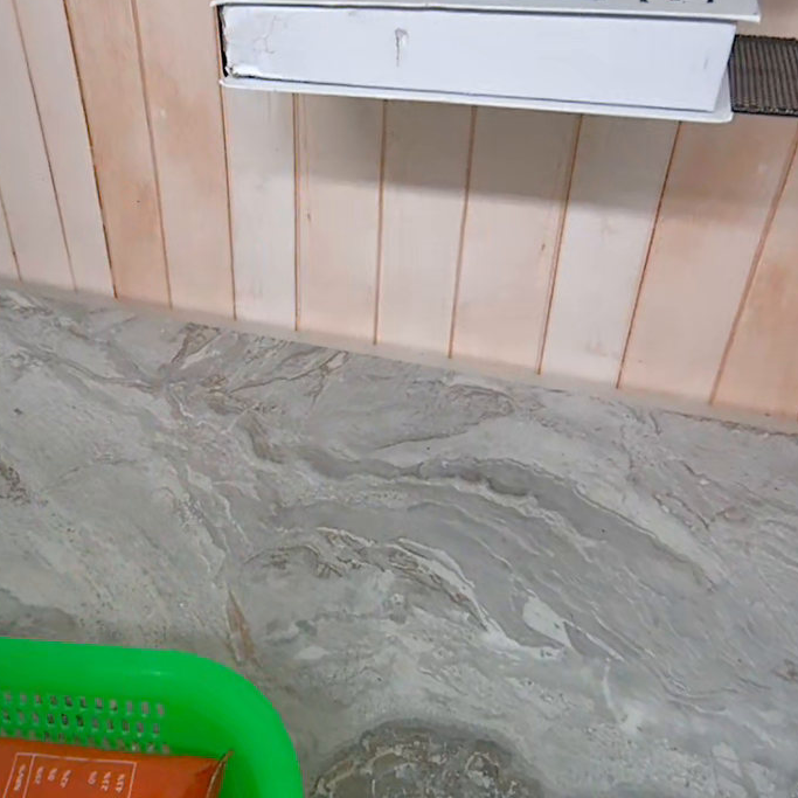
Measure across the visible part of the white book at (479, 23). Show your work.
Physical span: about 25.7 cm
Endpoints: (222, 22), (734, 25)
Span in the image = sqrt((734 - 222)^2 + (25 - 22)^2) = 512 px
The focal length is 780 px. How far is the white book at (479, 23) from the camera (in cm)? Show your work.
Distance = focal length * physical span / span in the image = 780 * 25.7 / 512 = 39.2 cm
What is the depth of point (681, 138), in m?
0.553
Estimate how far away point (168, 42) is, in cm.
64.4
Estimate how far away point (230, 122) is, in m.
0.663
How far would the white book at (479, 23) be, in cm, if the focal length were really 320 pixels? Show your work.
Distance = focal length * physical span / span in the image = 320 * 25.7 / 512 = 16.1 cm
